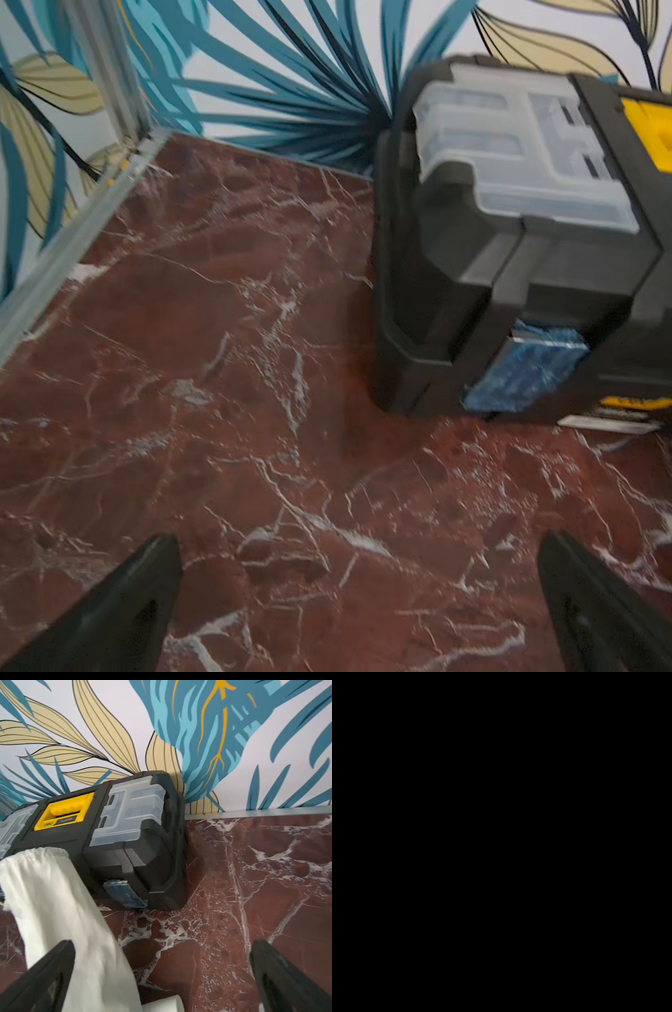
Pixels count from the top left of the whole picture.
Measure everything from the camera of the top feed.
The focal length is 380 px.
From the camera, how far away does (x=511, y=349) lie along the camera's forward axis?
0.192 m

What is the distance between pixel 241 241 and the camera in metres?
0.387

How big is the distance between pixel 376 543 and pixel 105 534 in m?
0.178

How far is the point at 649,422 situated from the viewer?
0.288 meters

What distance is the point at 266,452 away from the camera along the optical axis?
0.286 meters

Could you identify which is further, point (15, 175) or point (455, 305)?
point (15, 175)

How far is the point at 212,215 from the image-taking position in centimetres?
40.1

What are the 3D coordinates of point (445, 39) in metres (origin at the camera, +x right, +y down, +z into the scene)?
(0.108, -0.269, 0.357)

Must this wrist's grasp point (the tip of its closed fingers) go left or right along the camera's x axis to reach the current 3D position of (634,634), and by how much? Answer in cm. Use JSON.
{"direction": "right", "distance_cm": 4.4}

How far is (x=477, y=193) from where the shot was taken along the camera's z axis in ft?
0.574

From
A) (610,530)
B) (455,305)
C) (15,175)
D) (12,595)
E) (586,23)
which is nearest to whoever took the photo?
(455,305)

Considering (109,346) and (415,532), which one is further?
(109,346)

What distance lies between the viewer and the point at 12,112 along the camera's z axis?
13.83 inches

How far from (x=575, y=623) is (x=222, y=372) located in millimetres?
278

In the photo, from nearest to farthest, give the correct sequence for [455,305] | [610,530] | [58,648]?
[58,648]
[455,305]
[610,530]

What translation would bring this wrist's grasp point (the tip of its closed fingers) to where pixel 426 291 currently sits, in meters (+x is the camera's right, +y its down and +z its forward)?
(0.039, -0.071, 0.088)

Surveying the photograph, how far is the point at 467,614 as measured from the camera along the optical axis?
0.246 metres

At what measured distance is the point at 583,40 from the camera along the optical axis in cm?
33.7

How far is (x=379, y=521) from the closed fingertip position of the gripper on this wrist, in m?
0.191

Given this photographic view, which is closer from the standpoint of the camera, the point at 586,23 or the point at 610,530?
the point at 610,530

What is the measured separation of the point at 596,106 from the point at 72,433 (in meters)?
0.410

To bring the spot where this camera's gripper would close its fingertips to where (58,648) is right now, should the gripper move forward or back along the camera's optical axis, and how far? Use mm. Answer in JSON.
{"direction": "back", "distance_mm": 31}

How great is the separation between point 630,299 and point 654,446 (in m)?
0.230

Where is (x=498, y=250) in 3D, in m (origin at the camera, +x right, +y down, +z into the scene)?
(0.074, -0.036, 0.166)

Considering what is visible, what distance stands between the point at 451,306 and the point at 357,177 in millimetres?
326

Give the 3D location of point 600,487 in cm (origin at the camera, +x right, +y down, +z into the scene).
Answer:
(21.7, 11.7, 29.5)

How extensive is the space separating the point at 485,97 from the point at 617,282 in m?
0.124
